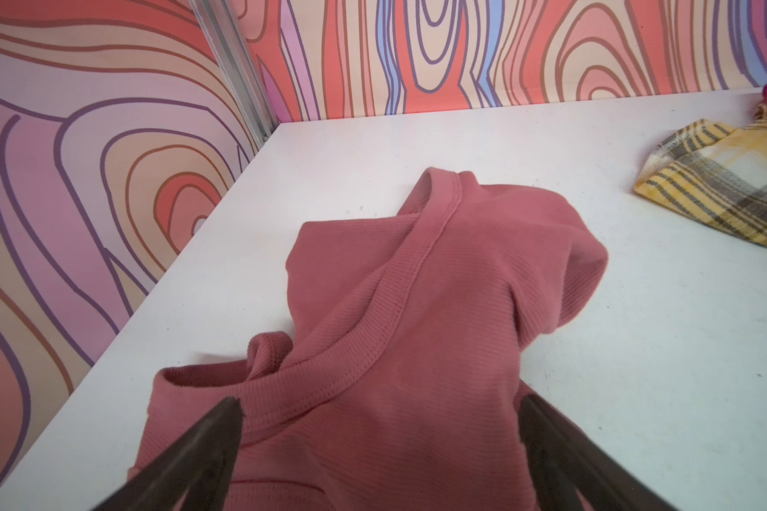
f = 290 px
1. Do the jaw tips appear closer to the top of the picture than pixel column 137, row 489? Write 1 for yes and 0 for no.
1
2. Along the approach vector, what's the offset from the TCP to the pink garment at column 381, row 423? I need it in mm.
Roughly 11 mm
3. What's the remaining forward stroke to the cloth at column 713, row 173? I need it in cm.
Roughly 15 cm
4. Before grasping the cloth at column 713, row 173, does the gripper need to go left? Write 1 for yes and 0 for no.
0
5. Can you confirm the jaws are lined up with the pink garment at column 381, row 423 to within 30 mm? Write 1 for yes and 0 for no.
1
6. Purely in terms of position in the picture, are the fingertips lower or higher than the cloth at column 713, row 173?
Lower
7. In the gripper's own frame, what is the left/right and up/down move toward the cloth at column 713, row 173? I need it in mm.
254 mm to the right, 41 mm up
